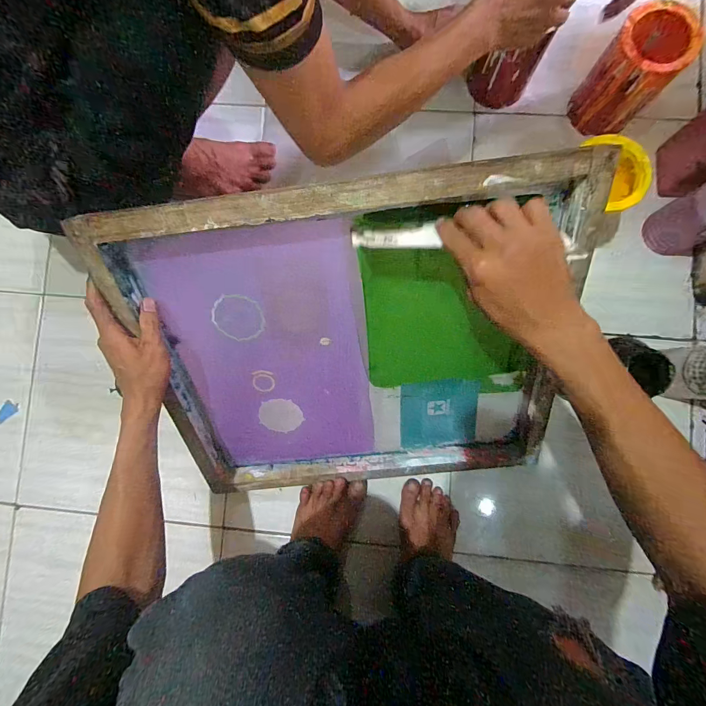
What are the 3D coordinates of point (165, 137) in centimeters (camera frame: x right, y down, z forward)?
(-23.8, -27.3, 42.4)

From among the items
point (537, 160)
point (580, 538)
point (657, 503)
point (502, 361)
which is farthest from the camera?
point (580, 538)

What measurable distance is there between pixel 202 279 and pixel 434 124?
535 millimetres

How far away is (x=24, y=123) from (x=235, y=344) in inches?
12.36

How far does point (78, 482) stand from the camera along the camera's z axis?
2.254 feet

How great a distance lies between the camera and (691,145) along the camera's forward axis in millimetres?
531

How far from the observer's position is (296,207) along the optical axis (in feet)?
1.10

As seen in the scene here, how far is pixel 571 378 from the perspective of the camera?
11.22 inches

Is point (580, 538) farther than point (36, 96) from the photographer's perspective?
Yes

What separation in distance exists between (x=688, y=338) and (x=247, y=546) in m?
0.85

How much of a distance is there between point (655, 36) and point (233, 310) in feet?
2.37

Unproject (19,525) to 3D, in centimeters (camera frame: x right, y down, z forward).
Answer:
(-61.2, 31.6, 61.2)

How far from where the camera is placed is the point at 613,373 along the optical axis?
0.28 metres

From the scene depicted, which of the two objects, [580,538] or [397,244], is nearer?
[397,244]

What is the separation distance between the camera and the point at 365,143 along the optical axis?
43.9cm

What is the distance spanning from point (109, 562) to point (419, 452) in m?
0.43

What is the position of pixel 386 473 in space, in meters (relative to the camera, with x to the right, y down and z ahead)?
(0.056, 0.200, 0.553)

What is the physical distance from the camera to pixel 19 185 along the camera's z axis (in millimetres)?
397

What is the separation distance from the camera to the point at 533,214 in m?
0.28

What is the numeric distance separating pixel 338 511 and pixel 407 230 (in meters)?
0.45

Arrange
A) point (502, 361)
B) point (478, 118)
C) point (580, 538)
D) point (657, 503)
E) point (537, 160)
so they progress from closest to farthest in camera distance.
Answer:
1. point (657, 503)
2. point (537, 160)
3. point (502, 361)
4. point (580, 538)
5. point (478, 118)

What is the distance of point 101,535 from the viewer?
364 mm
